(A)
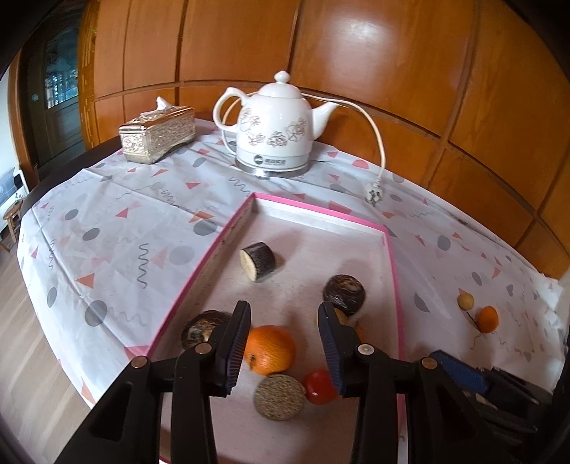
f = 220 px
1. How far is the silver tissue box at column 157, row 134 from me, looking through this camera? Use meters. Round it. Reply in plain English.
The silver tissue box at column 157, row 134 is at a depth of 0.36 meters.
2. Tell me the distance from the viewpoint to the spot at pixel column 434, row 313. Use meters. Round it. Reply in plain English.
The camera sees the spot at pixel column 434, row 313 at a depth of 0.21 meters.
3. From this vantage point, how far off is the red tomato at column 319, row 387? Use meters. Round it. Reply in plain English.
The red tomato at column 319, row 387 appears at a camera distance of 0.12 meters.
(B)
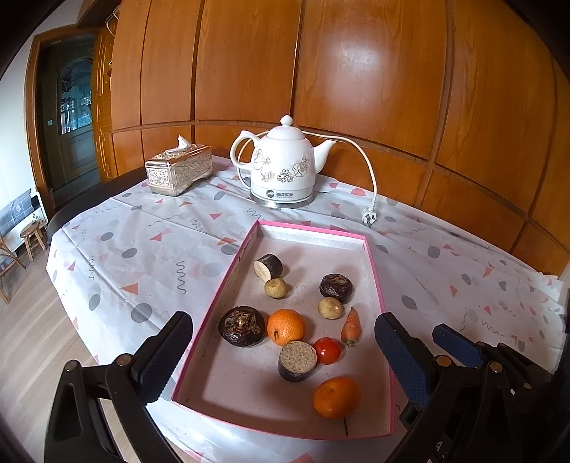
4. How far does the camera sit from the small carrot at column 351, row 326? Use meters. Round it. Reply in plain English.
The camera's distance to the small carrot at column 351, row 326 comes out to 0.22 meters.
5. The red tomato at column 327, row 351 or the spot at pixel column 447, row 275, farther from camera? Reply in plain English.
Comparing the red tomato at column 327, row 351 with the spot at pixel column 447, row 275, the object at greater depth is the spot at pixel column 447, row 275.
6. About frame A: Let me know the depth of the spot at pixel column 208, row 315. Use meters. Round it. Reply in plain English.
Measured from the camera, the spot at pixel column 208, row 315 is 0.15 meters away.
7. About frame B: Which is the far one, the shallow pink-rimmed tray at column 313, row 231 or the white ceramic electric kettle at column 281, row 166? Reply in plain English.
Of the shallow pink-rimmed tray at column 313, row 231 and the white ceramic electric kettle at column 281, row 166, the more distant from the viewpoint is the white ceramic electric kettle.
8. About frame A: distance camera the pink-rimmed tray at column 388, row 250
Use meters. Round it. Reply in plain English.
The pink-rimmed tray at column 388, row 250 is at a depth of 0.24 meters.
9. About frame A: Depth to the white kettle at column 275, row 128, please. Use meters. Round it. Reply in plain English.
The distance between the lens and the white kettle at column 275, row 128 is 0.32 meters.
